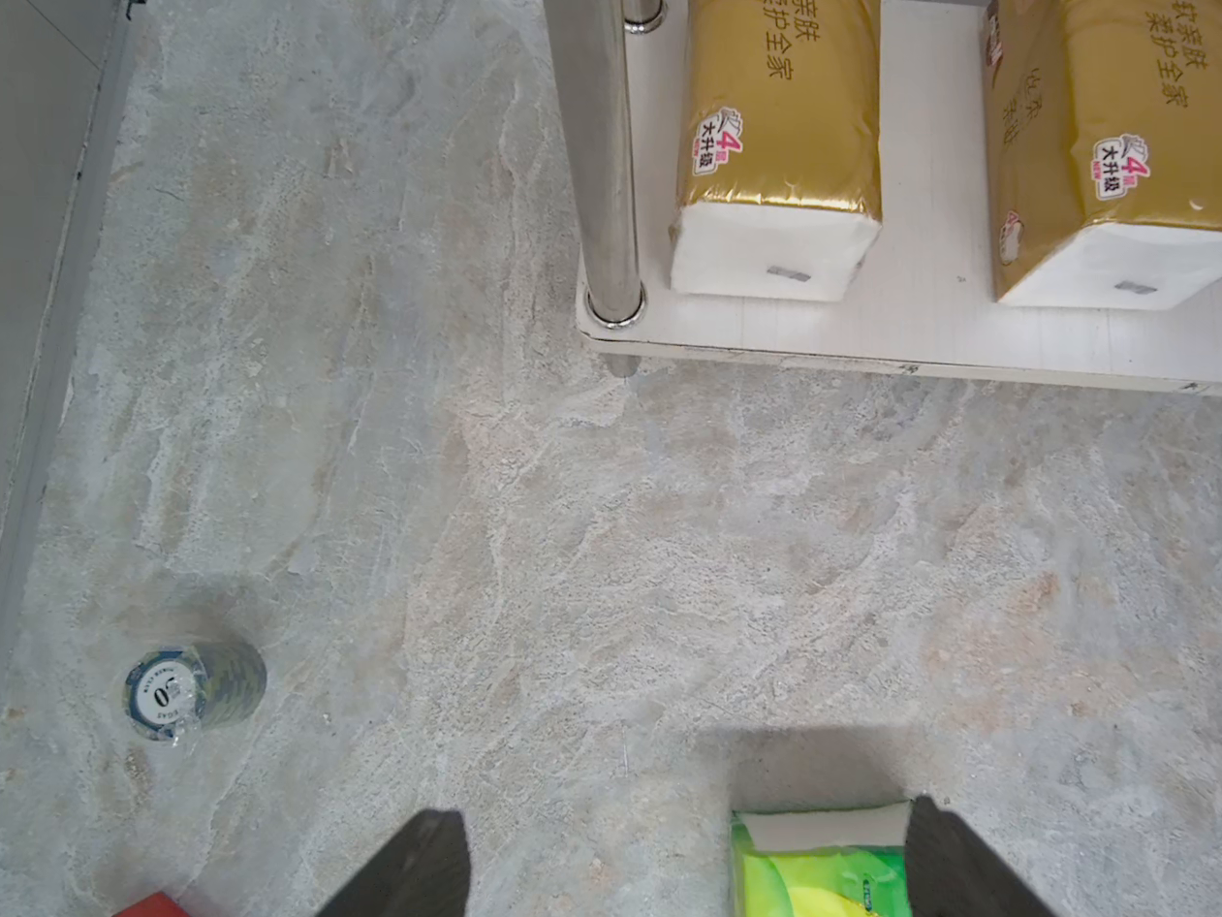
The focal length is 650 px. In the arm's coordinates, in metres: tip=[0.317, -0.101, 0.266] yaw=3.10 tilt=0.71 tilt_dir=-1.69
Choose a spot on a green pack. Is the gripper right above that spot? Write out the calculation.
Green pack: pixel (823, 890)
Where the gripper would land: (662, 686)
Offset right in the image ~ 0.066 m
Offset up in the image ~ -0.070 m
Image right, in the arm's axes = (cos(yaw), sin(yaw)) = (cos(3.10), sin(3.10)) = (-0.999, 0.042)
Image up, in the arm's axes = (-sin(yaw), cos(yaw)) = (-0.042, -0.999)
Move = offset right * image right + offset up * image up = 0.066 * (-0.999, 0.042) + (-0.070) * (-0.042, -0.999) = (-0.063, 0.073) m
Target = tip + move = (0.317, -0.101) + (-0.063, 0.073) = (0.254, -0.028) m
Length of the move = sqrt((-0.063)**2 + 0.073**2) = 0.096 m
Lined up (within 0.02 m)? 0.096 >= 0.02, so no
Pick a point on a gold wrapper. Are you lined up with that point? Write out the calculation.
Gold wrapper: pixel (1126, 135)
Where the gripper would land: (662, 686)
Offset right in the image ~ 0.180 m
Offset up in the image ~ 0.204 m
Image right, in the arm's axes = (cos(yaw), sin(yaw)) = (cos(3.10), sin(3.10)) = (-0.999, 0.042)
Image up, in the arm's axes = (-sin(yaw), cos(yaw)) = (-0.042, -0.999)
Move = offset right * image right + offset up * image up = 0.180 * (-0.999, 0.042) + 0.204 * (-0.042, -0.999) = (-0.188, -0.196) m
Target = tip + move = (0.317, -0.101) + (-0.188, -0.196) = (0.129, -0.297) m
Length of the move = sqrt((-0.188)**2 + (-0.196)**2) = 0.272 m
Lined up (within 0.02 m)? 0.272 >= 0.02, so no
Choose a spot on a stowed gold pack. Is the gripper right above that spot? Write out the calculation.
Stowed gold pack: pixel (777, 163)
Where the gripper would land: (662, 686)
Offset right in the image ~ 0.041 m
Offset up in the image ~ 0.189 m
Image right, in the arm's axes = (cos(yaw), sin(yaw)) = (cos(3.10), sin(3.10)) = (-0.999, 0.042)
Image up, in the arm's axes = (-sin(yaw), cos(yaw)) = (-0.042, -0.999)
Move = offset right * image right + offset up * image up = 0.041 * (-0.999, 0.042) + 0.189 * (-0.042, -0.999) = (-0.049, -0.187) m
Target = tip + move = (0.317, -0.101) + (-0.049, -0.187) = (0.268, -0.288) m
Length of the move = sqrt((-0.049)**2 + (-0.187)**2) = 0.193 m
Lined up (within 0.02 m)? 0.193 >= 0.02, so no
